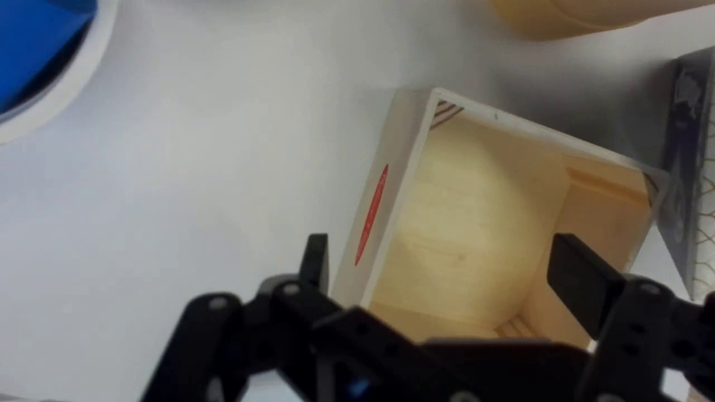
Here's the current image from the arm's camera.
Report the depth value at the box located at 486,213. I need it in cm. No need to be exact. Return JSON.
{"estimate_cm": 26}
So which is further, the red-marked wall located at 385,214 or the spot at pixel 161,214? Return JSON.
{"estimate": "spot at pixel 161,214"}
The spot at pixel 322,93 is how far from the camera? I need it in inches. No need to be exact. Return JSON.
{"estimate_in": 9}
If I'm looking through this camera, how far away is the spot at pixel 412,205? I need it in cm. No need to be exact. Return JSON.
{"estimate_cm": 25}
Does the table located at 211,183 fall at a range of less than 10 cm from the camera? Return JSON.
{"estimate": false}
